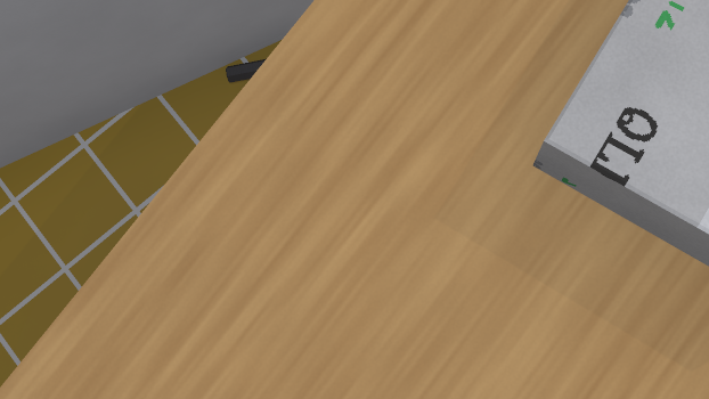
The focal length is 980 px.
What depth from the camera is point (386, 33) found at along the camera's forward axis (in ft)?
0.858

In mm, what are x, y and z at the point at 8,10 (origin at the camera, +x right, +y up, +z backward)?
(-144, 79, -403)

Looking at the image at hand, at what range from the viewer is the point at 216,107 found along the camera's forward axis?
0.550 m

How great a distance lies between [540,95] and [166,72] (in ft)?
1.035

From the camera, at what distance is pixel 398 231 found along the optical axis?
0.824 feet

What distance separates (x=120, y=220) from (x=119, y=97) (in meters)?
0.068

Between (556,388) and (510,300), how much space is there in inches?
0.93

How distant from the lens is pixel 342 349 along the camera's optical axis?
0.247 metres

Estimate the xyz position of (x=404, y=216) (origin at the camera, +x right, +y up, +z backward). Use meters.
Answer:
(0.013, -0.004, -0.252)

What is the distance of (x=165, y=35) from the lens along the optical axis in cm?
48.7

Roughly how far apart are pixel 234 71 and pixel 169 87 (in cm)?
3.9

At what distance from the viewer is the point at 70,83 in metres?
0.491

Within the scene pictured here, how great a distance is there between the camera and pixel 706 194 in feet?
0.722

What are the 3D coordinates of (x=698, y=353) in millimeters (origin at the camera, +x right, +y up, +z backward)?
(83, -37, -240)

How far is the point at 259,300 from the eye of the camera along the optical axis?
0.822 feet

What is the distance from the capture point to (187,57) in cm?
52.3
